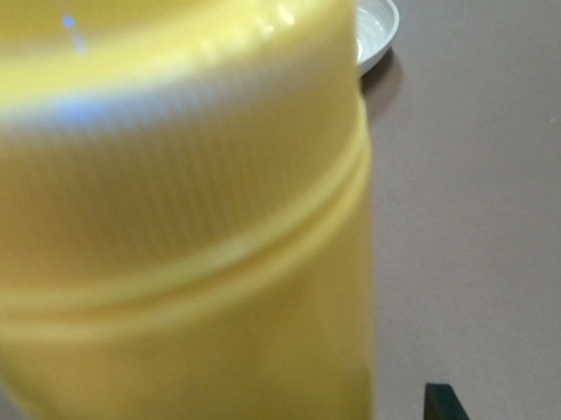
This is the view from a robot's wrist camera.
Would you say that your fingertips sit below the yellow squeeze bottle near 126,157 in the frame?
yes
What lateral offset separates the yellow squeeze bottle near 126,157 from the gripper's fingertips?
1.7 centimetres to the left
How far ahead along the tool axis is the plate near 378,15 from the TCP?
26.3 centimetres
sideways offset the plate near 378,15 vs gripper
6.6 centimetres to the right
